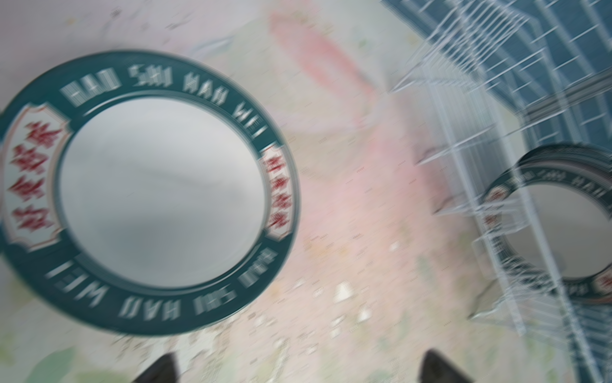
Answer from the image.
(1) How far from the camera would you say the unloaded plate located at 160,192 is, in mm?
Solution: 175
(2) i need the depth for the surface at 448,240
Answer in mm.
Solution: 379
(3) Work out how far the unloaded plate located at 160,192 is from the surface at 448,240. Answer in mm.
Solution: 387
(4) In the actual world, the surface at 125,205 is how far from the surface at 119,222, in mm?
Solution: 11
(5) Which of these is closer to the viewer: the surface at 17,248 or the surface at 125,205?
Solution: surface at 17,248
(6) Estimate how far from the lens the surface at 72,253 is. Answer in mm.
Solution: 132
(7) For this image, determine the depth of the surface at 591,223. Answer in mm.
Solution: 313
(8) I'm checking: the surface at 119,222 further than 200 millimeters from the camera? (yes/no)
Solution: No
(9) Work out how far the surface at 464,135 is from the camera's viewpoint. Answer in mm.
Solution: 492
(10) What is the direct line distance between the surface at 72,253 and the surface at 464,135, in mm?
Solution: 576
